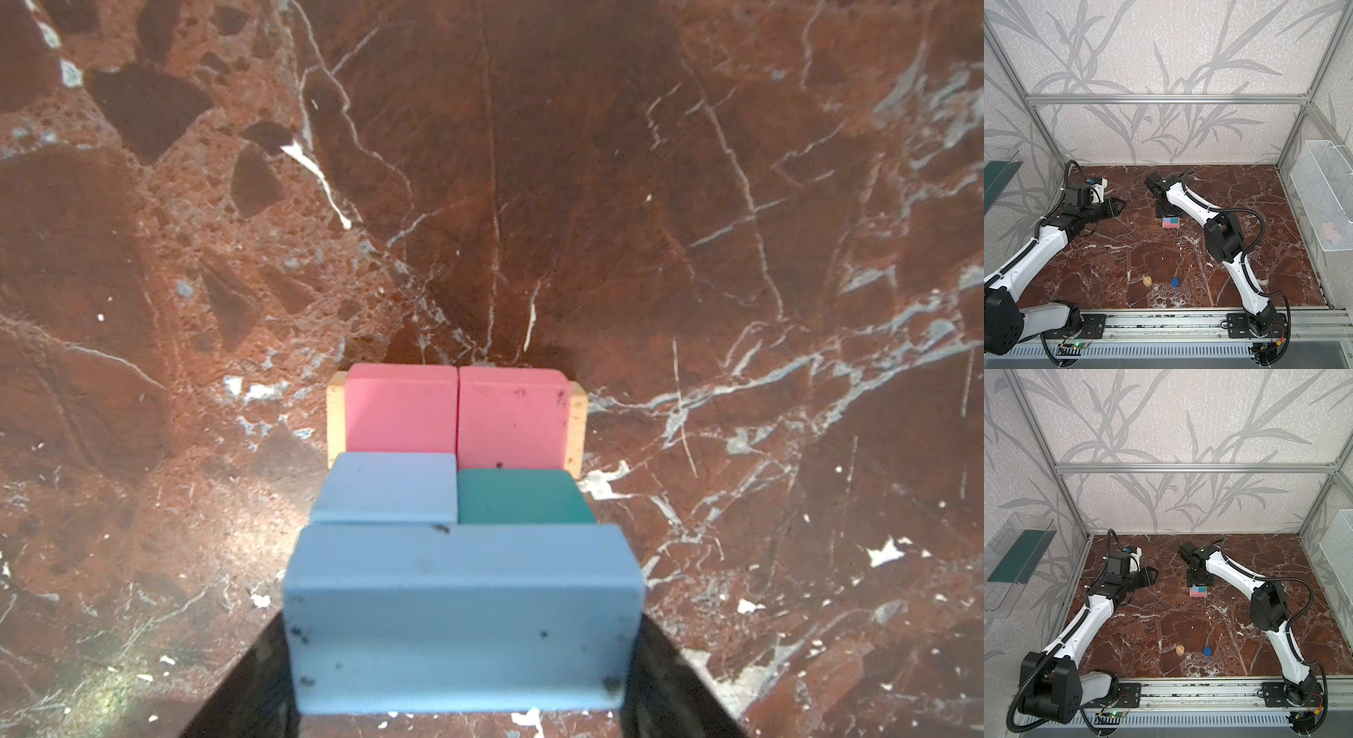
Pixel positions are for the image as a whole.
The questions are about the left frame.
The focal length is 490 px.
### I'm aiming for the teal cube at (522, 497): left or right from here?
Right

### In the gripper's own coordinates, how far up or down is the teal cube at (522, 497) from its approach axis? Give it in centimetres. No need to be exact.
Up: 1 cm

